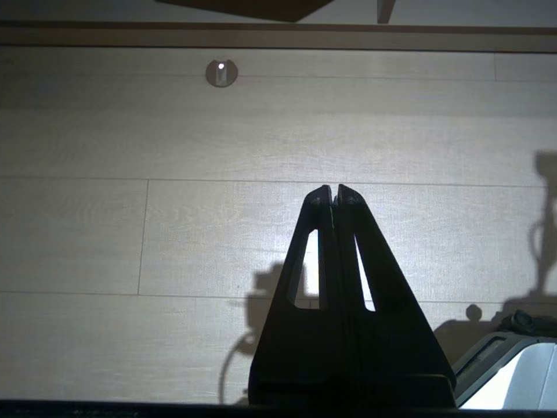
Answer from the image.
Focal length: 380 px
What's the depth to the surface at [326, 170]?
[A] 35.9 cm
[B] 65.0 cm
B
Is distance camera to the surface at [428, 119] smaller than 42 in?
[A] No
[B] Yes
B
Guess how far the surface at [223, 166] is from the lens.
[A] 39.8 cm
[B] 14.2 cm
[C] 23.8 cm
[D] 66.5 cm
D
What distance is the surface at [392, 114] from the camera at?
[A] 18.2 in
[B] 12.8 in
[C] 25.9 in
C
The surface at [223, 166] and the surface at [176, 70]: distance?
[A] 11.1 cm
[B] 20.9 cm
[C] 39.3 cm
B
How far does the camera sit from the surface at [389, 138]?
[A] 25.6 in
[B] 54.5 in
A
